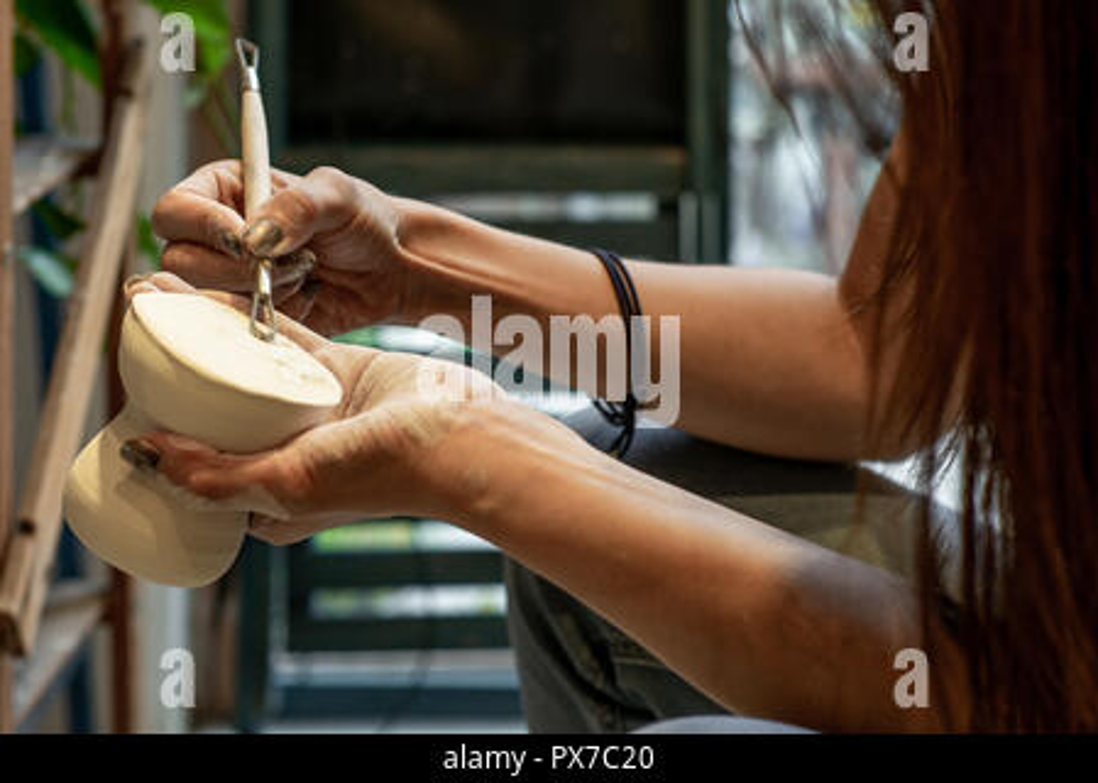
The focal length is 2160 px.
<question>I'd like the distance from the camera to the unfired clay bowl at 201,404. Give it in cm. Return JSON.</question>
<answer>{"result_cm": 97.8}</answer>
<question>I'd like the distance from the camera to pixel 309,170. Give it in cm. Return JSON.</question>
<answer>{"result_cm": 107.1}</answer>
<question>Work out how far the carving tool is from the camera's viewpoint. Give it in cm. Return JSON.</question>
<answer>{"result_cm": 104.1}</answer>
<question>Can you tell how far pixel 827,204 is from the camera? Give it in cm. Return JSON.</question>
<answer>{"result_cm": 121.6}</answer>
